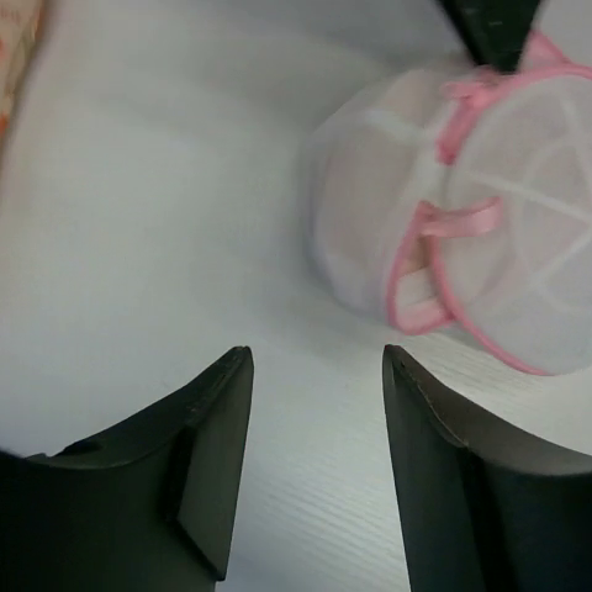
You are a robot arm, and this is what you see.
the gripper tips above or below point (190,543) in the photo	above
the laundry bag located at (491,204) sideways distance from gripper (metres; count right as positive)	0.074
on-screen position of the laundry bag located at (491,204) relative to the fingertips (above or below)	above
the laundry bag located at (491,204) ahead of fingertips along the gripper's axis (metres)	0.080
